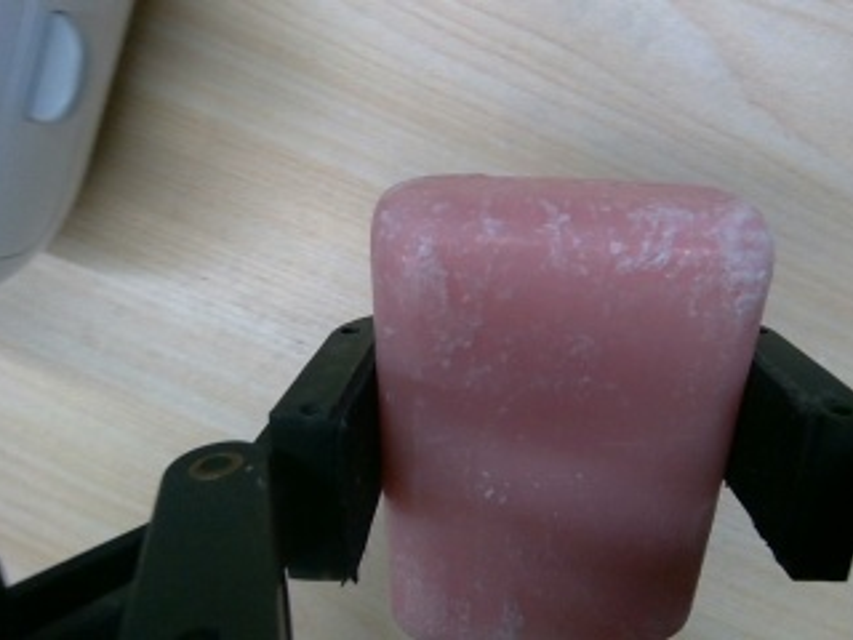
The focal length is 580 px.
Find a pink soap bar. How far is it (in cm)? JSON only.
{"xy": [571, 289], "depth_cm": 7.1}
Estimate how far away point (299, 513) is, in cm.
7.2
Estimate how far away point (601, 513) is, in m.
0.082
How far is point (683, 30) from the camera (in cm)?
13.8
